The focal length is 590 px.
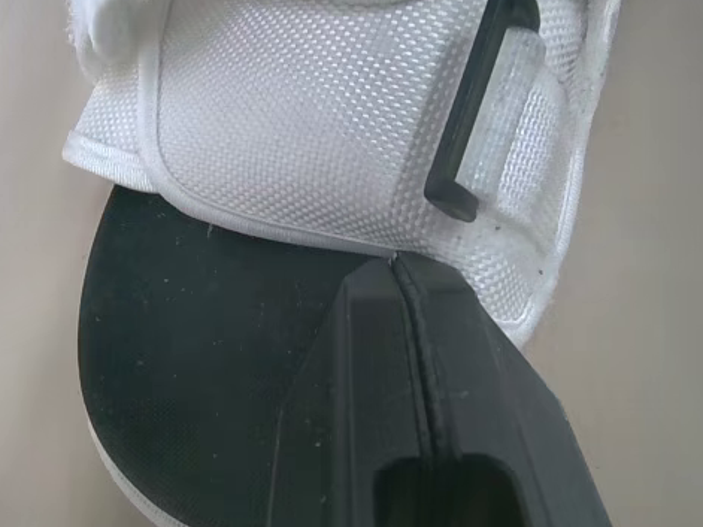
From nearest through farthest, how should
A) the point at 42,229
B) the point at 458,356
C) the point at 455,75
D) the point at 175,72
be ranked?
the point at 458,356 → the point at 455,75 → the point at 175,72 → the point at 42,229

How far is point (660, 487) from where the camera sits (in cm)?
8.8

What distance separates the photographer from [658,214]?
0.350 ft

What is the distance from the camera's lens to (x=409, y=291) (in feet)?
0.251

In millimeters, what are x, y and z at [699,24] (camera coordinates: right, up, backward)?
(75, 52, -125)

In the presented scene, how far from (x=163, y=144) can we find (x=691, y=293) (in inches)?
3.94

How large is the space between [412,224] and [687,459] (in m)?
0.055

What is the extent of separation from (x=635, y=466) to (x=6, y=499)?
0.128m

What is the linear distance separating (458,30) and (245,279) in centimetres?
5.7

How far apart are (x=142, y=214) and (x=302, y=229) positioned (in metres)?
0.043

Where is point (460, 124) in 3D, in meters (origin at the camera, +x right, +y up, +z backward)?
(0.016, 0.021, -0.087)

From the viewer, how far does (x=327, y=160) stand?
96 millimetres

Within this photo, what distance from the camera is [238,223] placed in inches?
4.22

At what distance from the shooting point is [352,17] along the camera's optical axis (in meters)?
0.100

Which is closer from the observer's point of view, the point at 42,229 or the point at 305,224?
the point at 305,224

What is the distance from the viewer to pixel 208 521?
0.097 m

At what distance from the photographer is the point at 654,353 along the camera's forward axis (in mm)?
98

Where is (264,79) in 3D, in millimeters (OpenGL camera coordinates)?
(-16, 33, -104)

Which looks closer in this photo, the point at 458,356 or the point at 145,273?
the point at 458,356

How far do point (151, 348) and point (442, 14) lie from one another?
0.080 m

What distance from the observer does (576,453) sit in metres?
0.061

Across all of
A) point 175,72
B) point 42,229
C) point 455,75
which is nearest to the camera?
point 455,75

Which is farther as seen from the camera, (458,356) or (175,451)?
(175,451)
